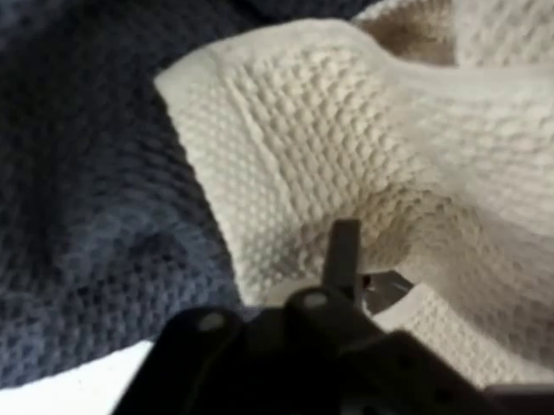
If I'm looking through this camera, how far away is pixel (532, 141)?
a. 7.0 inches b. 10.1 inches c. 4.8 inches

c

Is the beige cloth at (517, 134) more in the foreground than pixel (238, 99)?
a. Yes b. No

a

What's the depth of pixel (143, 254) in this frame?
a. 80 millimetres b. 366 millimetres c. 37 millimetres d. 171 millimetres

d

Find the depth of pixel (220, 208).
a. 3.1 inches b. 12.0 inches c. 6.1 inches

c

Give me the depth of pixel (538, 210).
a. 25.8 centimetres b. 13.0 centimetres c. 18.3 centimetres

b

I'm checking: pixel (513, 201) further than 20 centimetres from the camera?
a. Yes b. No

b

